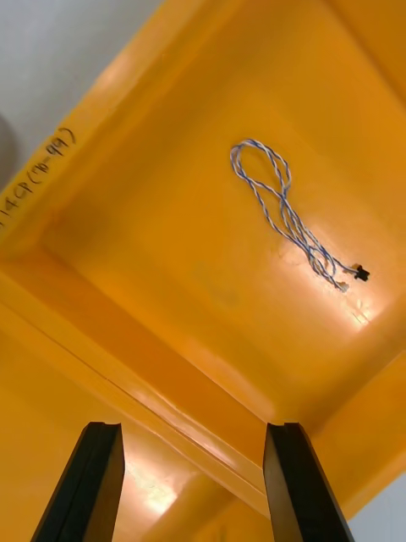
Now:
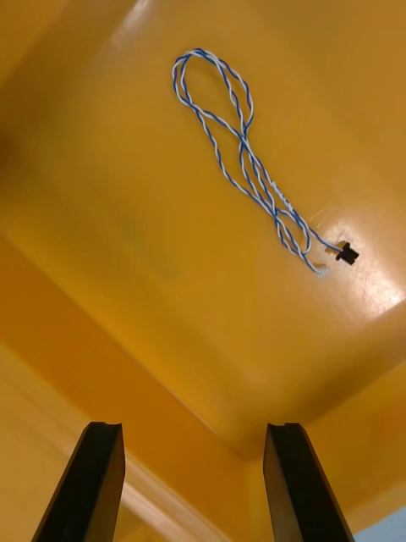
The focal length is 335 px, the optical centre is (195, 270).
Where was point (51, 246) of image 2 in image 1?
[137, 291]
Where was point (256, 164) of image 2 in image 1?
[294, 216]
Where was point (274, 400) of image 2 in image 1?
[315, 390]
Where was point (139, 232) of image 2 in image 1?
[209, 273]
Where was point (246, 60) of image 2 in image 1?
[283, 145]
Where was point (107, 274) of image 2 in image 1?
[183, 308]
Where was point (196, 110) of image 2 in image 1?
[249, 181]
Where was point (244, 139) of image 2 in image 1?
[285, 199]
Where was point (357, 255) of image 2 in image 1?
[368, 273]
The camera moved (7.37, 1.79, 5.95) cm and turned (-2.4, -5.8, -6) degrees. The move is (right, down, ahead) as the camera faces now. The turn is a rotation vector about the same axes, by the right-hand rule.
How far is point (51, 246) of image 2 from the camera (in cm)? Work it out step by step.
Match in image 1: (137, 291)
Lens distortion: small
With the camera's turn undone = (137, 291) rotated by (2.4, 5.8, 6) degrees = (170, 272)
Parallax in x = 170 − 51 = 119 px
Pixels from centre = 170 − 195 = -25 px
Depth = (focal length × move right − pixels from centre × move ahead) / parallax = (335 × 7.37 − (-25) × 5.95) / 119 = (2468.95 − (-148.75)) / 119 = 2617.7 / 119 = 22.0 cm
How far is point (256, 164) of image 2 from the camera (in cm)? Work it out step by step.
Match in image 1: (294, 216)
Lens distortion: small
With the camera's turn undone = (294, 216) rotated by (2.4, 5.8, 6) degrees = (339, 212)
Parallax in x = 339 − 256 = 83 px
Pixels from centre = 339 − 195 = 144 px
Depth = (focal length × move right − pixels from centre × move ahead) / parallax = (335 × 7.37 − 144 × 5.95) / 83 = (2468.95 − 856.8) / 83 = 1612.15 / 83 = 19.4 cm
